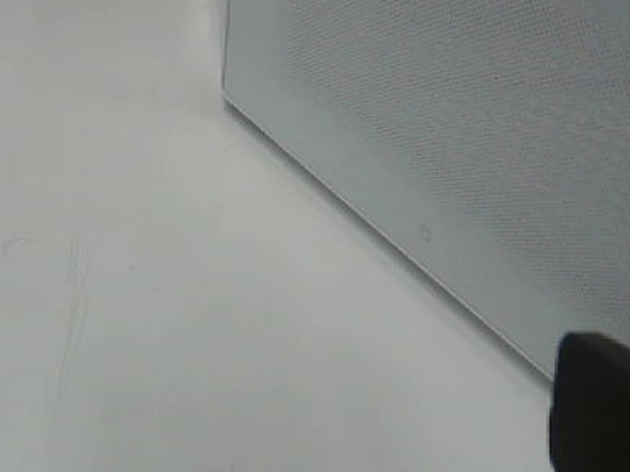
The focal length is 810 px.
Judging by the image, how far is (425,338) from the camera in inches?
17.49

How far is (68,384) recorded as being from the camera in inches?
15.55

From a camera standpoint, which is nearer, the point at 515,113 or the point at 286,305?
the point at 515,113

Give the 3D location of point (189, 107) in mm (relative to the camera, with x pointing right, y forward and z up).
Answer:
(-85, 540, 87)

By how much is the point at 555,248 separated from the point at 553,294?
0.089 ft

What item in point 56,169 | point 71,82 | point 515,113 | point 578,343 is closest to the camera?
point 578,343

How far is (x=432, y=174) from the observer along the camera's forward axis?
0.417 m

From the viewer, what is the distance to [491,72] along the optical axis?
356 millimetres

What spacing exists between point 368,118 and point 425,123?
4.1 centimetres

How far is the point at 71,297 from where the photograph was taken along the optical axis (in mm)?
428

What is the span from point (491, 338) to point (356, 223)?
0.333ft

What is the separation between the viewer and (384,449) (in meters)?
0.398

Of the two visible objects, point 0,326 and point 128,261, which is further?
point 128,261

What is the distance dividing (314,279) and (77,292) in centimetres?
13.1

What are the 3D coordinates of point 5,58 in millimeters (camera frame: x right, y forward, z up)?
(-217, 548, 125)

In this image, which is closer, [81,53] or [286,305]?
[286,305]

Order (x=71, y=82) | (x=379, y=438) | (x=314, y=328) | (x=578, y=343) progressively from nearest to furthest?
(x=578, y=343) → (x=379, y=438) → (x=314, y=328) → (x=71, y=82)

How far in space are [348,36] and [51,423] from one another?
0.788 feet

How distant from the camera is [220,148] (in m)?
0.518

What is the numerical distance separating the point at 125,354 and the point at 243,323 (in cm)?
6.5

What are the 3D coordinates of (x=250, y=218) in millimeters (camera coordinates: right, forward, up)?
(-39, 482, 10)

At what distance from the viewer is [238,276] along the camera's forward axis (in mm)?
453

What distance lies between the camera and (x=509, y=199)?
1.265ft
